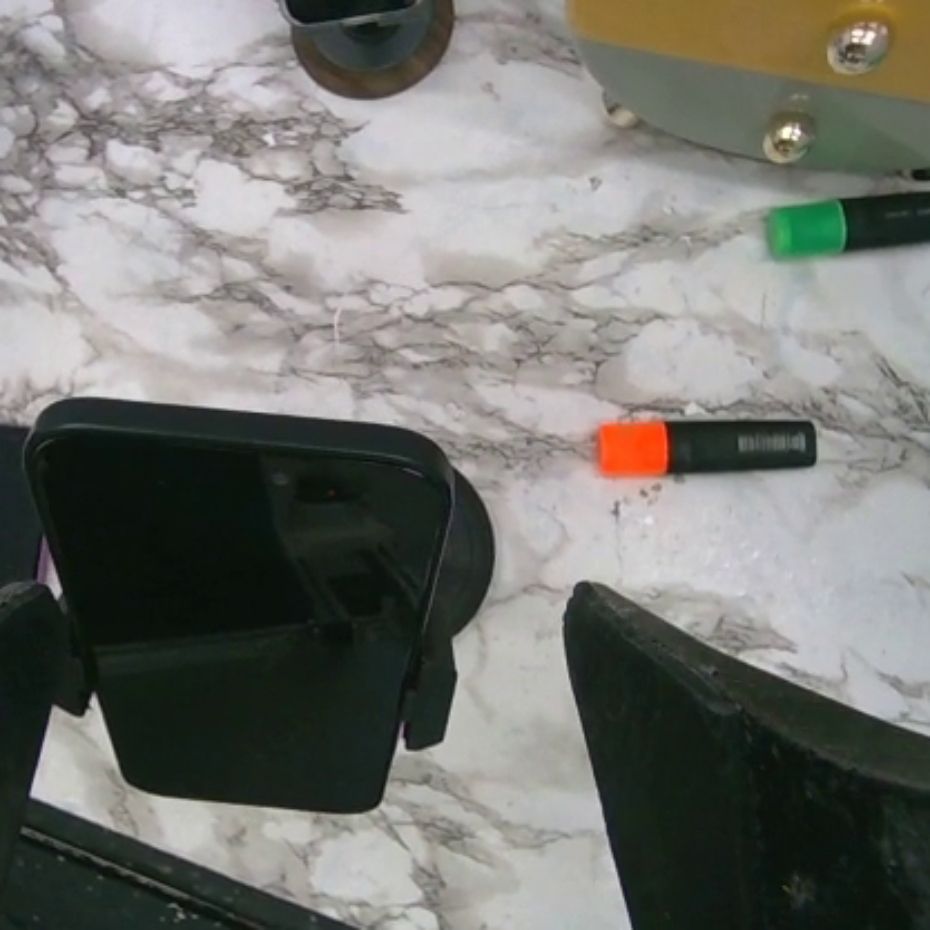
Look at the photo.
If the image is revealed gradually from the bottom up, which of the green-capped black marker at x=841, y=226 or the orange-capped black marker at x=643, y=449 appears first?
the orange-capped black marker
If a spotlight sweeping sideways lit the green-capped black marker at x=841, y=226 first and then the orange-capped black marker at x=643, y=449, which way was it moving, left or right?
left
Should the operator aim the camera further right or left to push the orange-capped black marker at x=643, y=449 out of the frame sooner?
left
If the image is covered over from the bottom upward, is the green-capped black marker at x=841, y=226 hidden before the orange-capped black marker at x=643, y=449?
no
